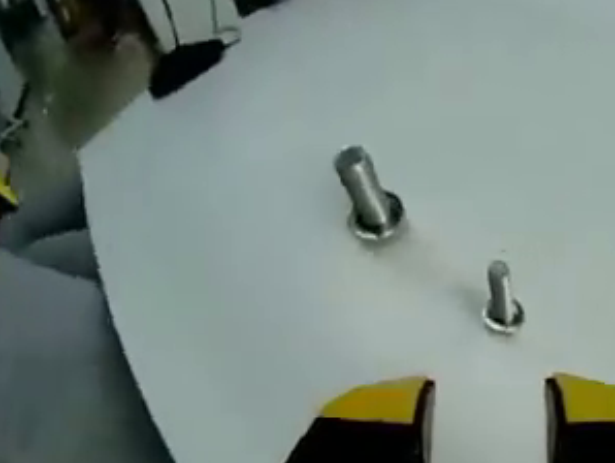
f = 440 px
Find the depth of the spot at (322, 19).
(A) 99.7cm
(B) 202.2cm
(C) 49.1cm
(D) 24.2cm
(C)

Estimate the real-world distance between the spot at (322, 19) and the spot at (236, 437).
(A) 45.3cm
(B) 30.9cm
(A)

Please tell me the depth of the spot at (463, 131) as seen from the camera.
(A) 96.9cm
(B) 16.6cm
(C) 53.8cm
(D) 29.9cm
(D)

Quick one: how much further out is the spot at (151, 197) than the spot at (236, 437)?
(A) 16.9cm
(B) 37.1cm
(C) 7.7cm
(A)

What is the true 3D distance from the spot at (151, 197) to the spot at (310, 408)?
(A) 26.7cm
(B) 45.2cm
(A)

